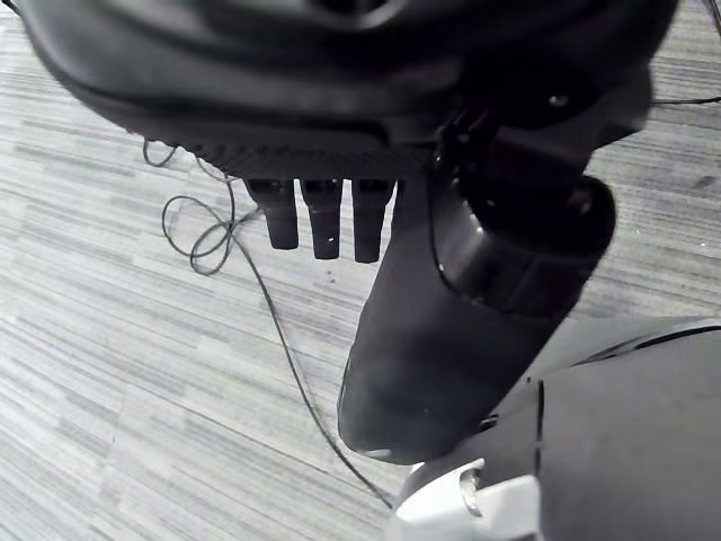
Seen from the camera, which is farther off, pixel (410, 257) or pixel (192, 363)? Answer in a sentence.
As for pixel (410, 257) and pixel (192, 363), the farther away is pixel (192, 363).
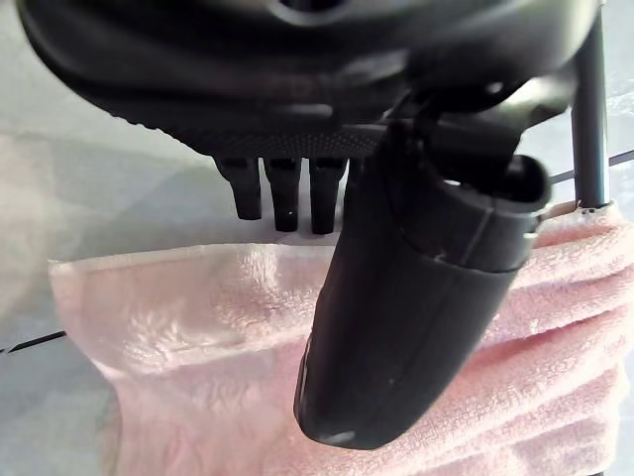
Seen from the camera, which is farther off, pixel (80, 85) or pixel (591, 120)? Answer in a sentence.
As for pixel (80, 85) and pixel (591, 120), the farther away is pixel (591, 120).
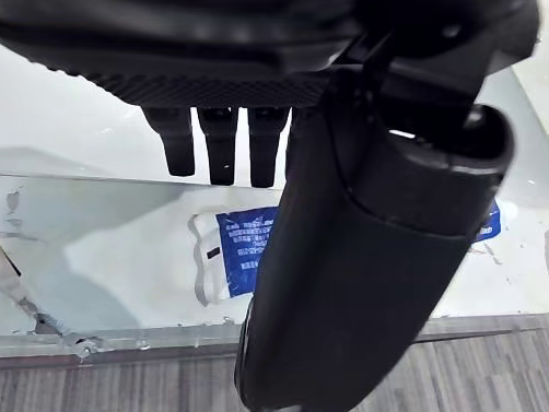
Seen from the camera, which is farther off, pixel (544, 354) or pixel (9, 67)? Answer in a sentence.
As for pixel (544, 354) and pixel (9, 67), the farther away is pixel (544, 354).
